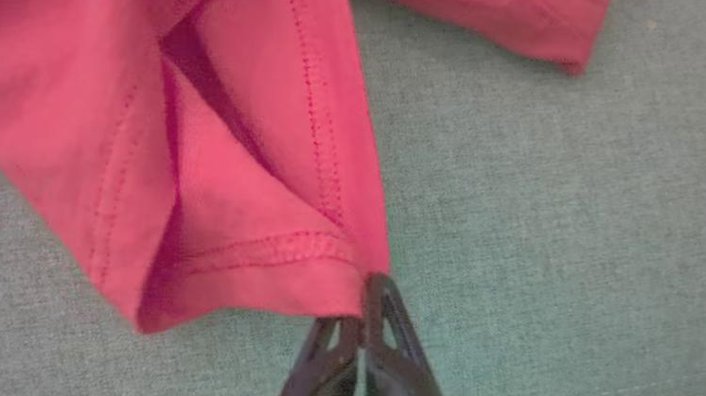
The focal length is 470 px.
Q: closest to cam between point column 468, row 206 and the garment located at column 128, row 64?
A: The garment located at column 128, row 64.
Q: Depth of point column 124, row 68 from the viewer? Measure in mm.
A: About 126 millimeters.
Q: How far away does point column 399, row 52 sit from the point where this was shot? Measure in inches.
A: About 7.0 inches.
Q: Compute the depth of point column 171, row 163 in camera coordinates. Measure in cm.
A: About 13.1 centimeters.
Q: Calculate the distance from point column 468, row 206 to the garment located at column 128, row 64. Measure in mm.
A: About 112 millimeters.
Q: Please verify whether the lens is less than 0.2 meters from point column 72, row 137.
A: Yep.
